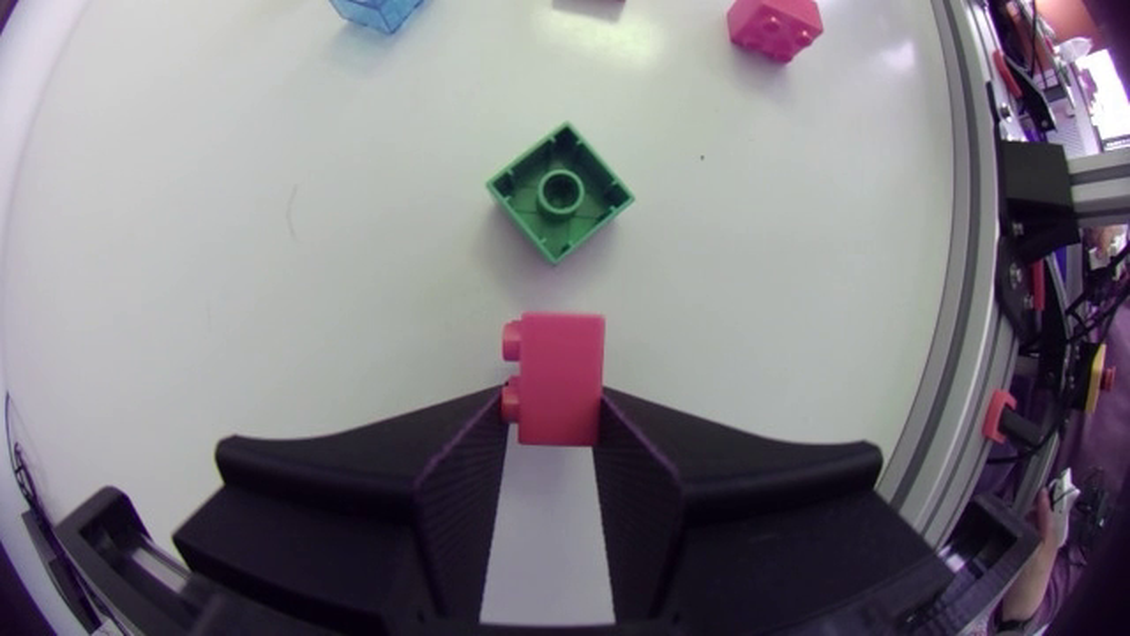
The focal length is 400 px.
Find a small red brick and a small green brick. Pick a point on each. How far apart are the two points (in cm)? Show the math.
Small red brick: pixel (557, 375), depth ≈ 9.9 cm
Small green brick: pixel (564, 191), depth ≈ 11.9 cm
Gap across the image ≈ 5.1 cm
Depth gap = 11.9 - 9.9 = 2.0 cm
Straight-line distance = √(gap across the image² + depth gap²) = √(5.1² + 2.0²) = 5.5 cm
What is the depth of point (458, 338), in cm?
13.3
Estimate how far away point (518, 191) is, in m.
0.12
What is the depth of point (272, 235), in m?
0.13
